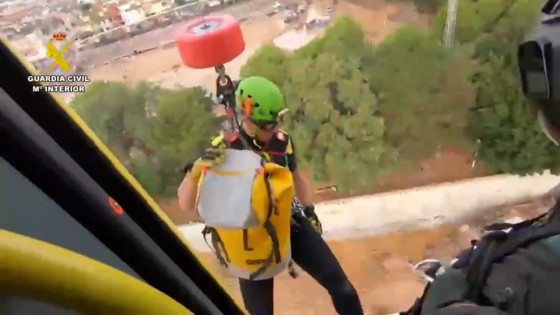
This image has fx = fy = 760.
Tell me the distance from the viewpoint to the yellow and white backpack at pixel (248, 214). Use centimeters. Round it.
about 341 centimeters
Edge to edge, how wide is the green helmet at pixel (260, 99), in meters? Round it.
about 0.24 meters
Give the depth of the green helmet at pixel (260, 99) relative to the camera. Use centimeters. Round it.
about 356 centimeters
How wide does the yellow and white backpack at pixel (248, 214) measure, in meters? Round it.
about 0.40 meters
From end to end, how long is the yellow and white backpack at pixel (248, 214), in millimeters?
about 601 millimeters
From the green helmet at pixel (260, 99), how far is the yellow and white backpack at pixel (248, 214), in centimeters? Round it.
about 55 centimeters
